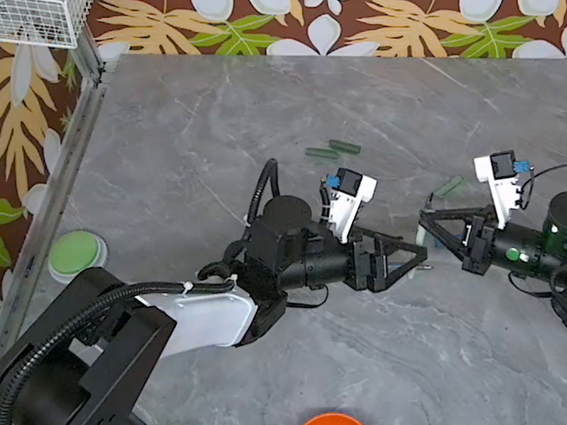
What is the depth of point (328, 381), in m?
0.85
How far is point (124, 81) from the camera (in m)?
1.23
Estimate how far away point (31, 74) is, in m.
1.06
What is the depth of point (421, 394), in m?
0.84
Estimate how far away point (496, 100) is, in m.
1.18
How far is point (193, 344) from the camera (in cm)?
58.2
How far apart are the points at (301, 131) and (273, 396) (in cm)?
46.5
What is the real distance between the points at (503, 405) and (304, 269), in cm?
34.5
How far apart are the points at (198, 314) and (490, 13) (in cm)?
83.0
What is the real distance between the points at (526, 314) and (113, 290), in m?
0.62
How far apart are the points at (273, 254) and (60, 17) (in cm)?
41.9
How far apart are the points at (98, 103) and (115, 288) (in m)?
0.77
